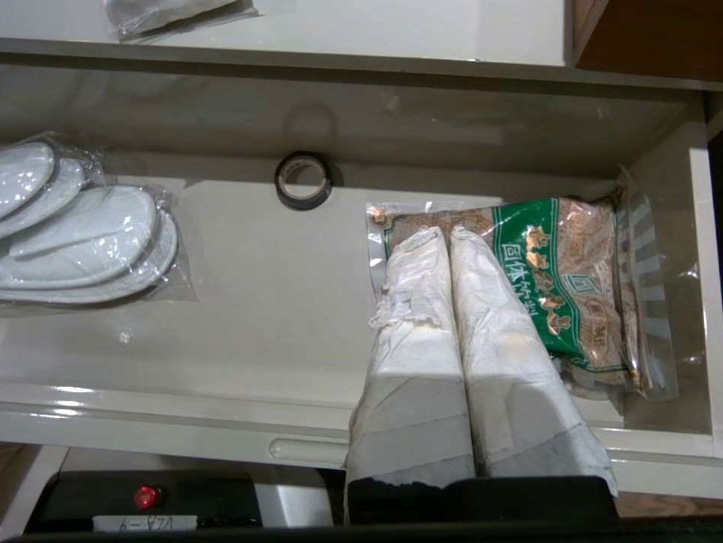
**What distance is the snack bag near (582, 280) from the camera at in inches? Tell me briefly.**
Maybe 18.2 inches.

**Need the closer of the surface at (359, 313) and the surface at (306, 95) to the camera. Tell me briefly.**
The surface at (306, 95).

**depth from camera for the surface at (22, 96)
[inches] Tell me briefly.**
Depth: 18.8 inches.

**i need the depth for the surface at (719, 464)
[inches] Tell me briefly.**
It's about 11.1 inches away.

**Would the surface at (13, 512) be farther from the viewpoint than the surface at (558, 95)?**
Yes

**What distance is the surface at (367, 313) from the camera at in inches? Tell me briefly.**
Approximately 20.1 inches.

